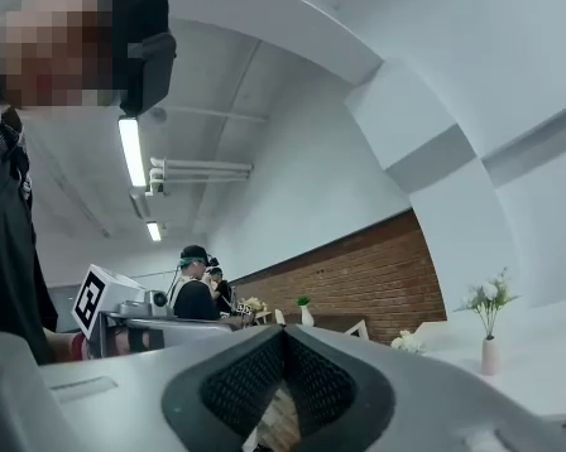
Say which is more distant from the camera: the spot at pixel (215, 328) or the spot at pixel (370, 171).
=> The spot at pixel (370, 171)
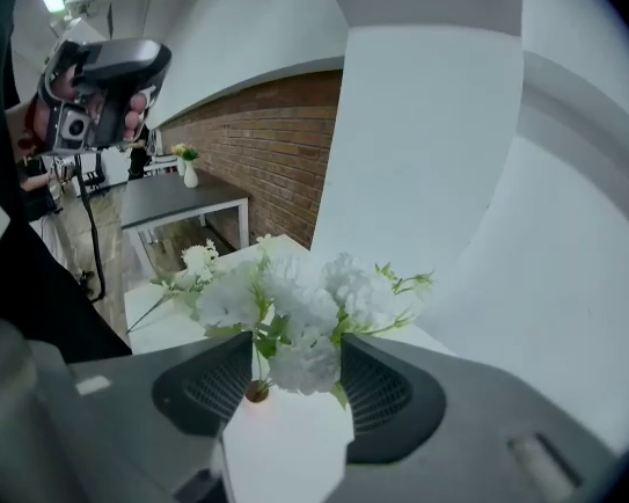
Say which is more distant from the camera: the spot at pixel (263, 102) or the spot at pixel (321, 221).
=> The spot at pixel (263, 102)
